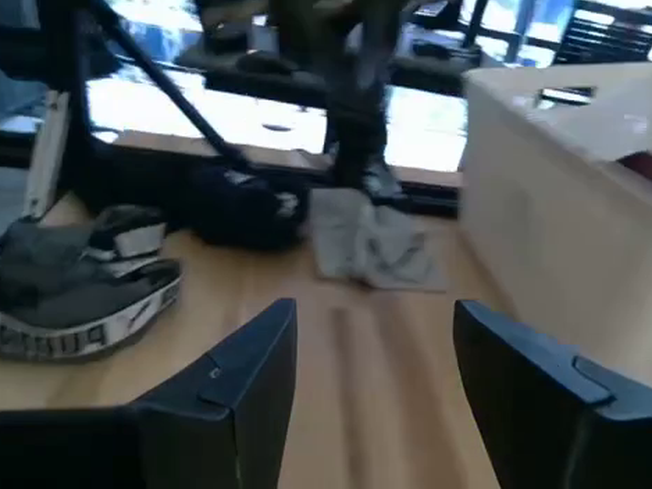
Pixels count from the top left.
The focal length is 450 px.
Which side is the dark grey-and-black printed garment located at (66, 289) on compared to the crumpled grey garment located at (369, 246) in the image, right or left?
Left
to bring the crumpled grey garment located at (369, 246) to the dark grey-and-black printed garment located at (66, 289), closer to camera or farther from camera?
Closer
